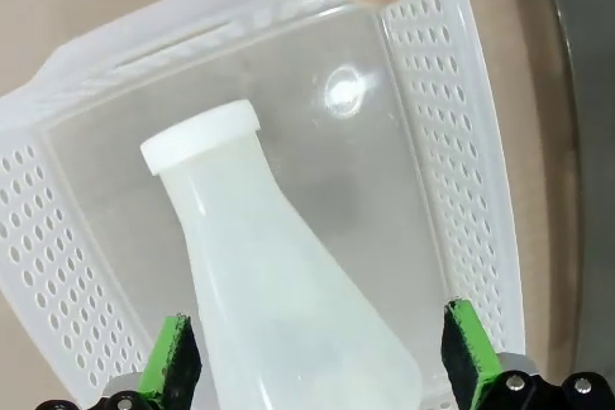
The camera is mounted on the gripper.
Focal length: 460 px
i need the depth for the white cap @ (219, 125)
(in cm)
17.5 cm
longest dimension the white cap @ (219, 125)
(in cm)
4.9 cm
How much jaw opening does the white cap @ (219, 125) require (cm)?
1.4 cm
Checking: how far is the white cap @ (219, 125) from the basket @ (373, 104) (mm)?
89 mm
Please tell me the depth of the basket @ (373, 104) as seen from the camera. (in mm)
228 mm
